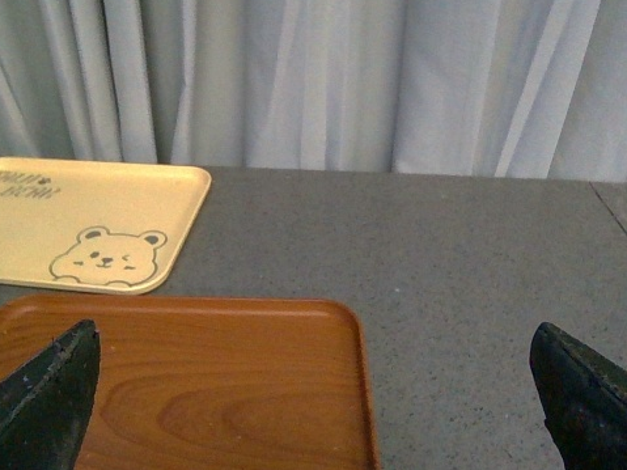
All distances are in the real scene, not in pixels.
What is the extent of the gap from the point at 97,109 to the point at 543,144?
534mm

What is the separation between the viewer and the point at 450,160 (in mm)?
633

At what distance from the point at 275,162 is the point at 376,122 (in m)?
0.13

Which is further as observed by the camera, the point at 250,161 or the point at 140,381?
the point at 250,161

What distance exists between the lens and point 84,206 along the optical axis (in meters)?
0.58

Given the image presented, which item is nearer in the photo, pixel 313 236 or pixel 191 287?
pixel 191 287

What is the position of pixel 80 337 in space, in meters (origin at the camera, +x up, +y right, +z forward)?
(-0.018, -0.041, 0.089)

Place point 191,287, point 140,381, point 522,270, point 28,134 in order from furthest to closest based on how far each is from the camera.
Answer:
point 28,134 → point 522,270 → point 191,287 → point 140,381

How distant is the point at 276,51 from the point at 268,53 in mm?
11

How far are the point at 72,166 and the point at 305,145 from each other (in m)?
0.30

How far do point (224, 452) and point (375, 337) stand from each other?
0.503 feet

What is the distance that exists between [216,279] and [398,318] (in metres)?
0.17

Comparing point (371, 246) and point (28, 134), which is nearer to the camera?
point (371, 246)

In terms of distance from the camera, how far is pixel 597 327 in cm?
45.2

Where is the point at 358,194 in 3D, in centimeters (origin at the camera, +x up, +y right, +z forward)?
(4.8, 5.1, 61.5)

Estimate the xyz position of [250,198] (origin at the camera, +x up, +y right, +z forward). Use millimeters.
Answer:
(43, -73, 601)

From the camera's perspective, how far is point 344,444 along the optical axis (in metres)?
0.35

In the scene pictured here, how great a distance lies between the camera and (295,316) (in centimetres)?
44.6

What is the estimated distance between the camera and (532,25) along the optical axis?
0.53m

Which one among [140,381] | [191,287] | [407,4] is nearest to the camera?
[140,381]

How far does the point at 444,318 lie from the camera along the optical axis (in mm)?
453

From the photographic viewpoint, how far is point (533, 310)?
1.530 feet

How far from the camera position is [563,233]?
22.15 inches
